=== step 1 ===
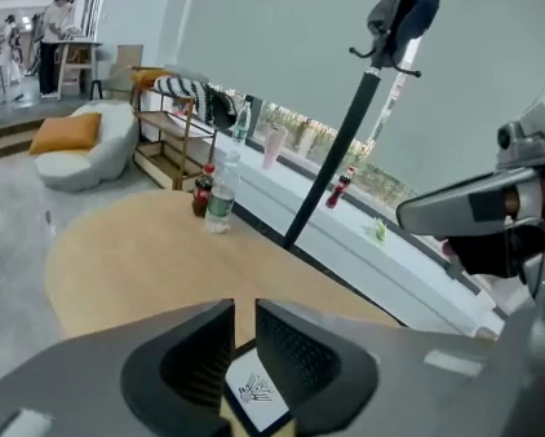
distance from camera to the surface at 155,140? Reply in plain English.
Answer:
I'd estimate 154.6 centimeters.
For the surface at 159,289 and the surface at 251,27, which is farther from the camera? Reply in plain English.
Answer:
I think the surface at 251,27.
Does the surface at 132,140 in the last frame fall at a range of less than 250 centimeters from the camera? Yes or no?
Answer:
Yes.
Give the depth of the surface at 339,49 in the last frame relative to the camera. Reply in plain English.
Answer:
Around 79.3 centimeters.
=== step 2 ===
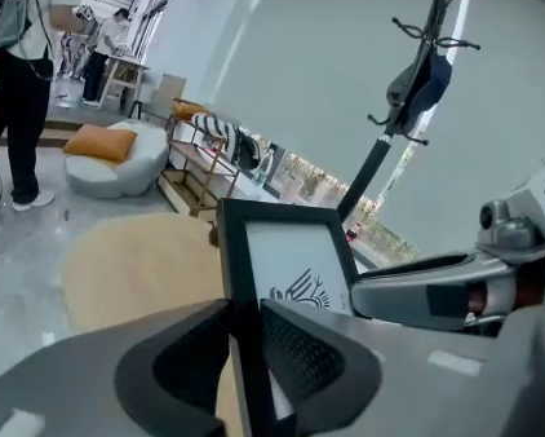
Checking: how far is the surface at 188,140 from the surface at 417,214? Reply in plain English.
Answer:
190.3 centimeters
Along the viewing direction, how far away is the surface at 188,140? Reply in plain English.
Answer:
168.5 centimeters from the camera.
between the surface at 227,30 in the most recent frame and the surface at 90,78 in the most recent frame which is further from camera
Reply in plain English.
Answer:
That would be the surface at 90,78 in the most recent frame.
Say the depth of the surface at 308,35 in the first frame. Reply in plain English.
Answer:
Estimated at 82.0 centimeters.
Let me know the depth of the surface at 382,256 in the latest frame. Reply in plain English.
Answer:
About 119.3 centimeters from the camera.
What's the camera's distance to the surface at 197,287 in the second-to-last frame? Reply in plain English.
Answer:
Approximately 38.3 centimeters.
